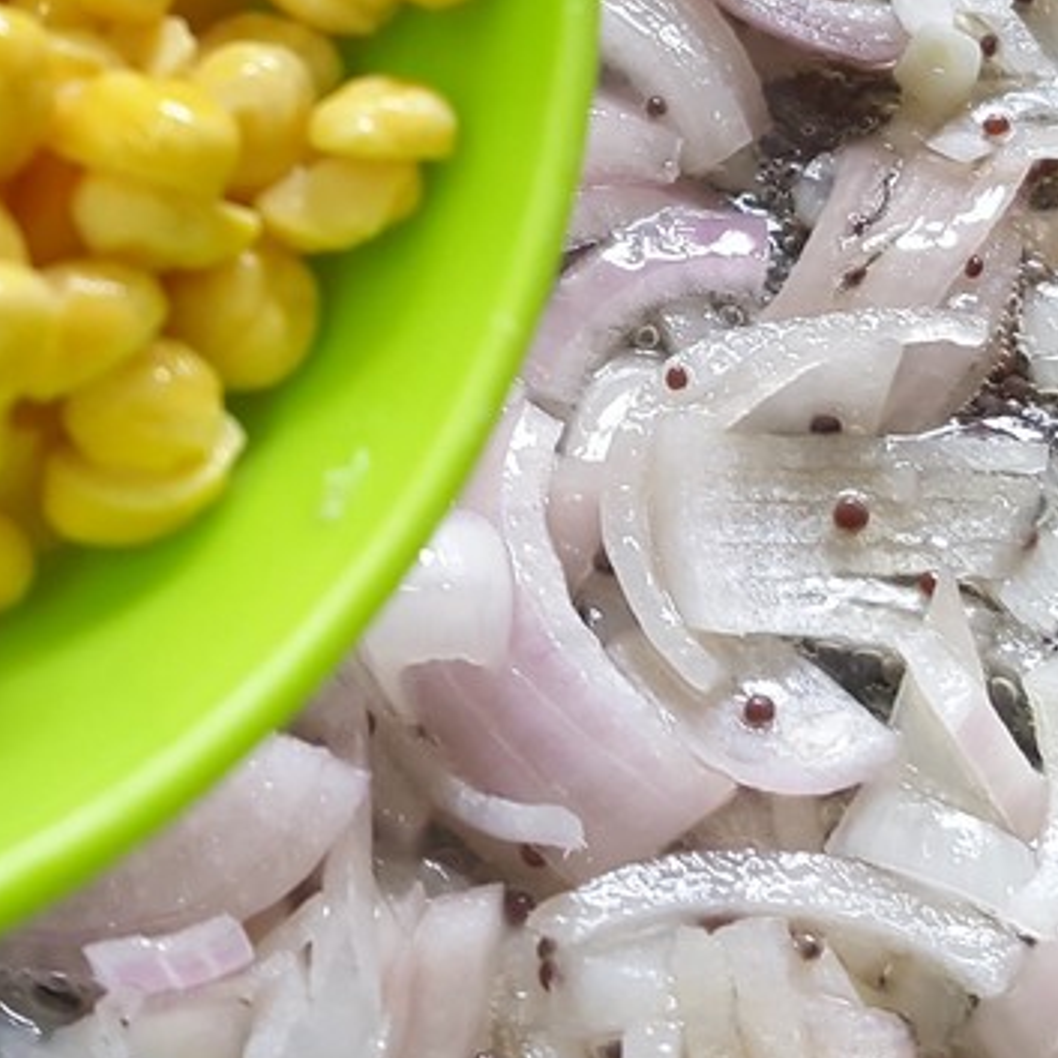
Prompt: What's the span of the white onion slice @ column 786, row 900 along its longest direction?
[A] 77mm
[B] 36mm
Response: B

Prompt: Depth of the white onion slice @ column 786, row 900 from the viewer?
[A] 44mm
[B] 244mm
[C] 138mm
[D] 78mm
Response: B

